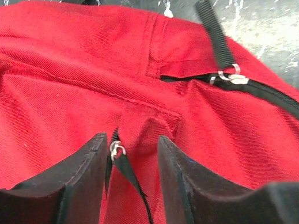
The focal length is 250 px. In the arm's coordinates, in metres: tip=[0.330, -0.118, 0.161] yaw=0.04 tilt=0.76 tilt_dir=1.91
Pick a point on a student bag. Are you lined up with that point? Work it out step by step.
Student bag: at (56, 85)
Where the gripper would land if lowered straight down: (138, 133)
Error right in the image ≈ -0.071 m
Error up in the image ≈ 0.029 m
Image right, in the arm's axes = (cos(yaw), sin(yaw)) = (cos(0.04), sin(0.04)) = (0.999, 0.040)
Image up, in the arm's axes = (-sin(yaw), cos(yaw)) = (-0.040, 0.999)
Move = error right × image right + error up × image up = -0.071 × (0.999, 0.040) + 0.029 × (-0.040, 0.999) = (-0.072, 0.026) m
Goal = tip + move = (0.330, -0.118) + (-0.072, 0.026) = (0.258, -0.092) m
Length of the move = √((-0.072)² + 0.026²) = 0.077 m
Lined up (within 0.02 m)? 0.077 ≥ 0.02, so no
